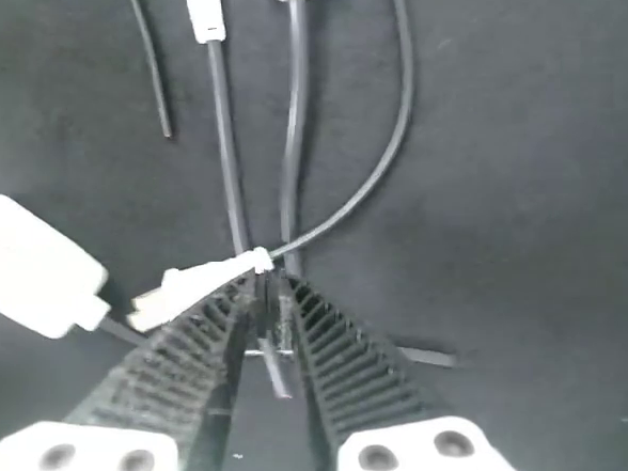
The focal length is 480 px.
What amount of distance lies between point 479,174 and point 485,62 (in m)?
0.039

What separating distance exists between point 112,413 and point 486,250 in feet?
0.449

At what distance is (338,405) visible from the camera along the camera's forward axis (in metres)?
0.088

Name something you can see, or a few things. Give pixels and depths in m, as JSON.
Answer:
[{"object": "loose plug", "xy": [194, 281], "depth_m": 0.175}]

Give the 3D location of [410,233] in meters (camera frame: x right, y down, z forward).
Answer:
(0.035, -0.001, 0.177)

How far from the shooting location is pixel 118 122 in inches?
6.88

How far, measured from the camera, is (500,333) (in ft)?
0.593

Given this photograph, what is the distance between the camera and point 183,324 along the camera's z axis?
0.106m

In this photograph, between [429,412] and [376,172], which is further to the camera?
[376,172]

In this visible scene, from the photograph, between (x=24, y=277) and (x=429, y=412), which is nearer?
(x=429, y=412)

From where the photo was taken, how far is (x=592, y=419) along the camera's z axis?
184 mm

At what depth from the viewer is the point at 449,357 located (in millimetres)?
181

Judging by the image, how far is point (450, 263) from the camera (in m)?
0.178

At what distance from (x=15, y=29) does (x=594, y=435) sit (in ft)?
0.851

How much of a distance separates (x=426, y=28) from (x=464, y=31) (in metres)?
0.013

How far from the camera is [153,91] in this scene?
0.569 ft

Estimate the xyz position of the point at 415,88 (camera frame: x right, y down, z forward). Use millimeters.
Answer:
(36, -52, 171)
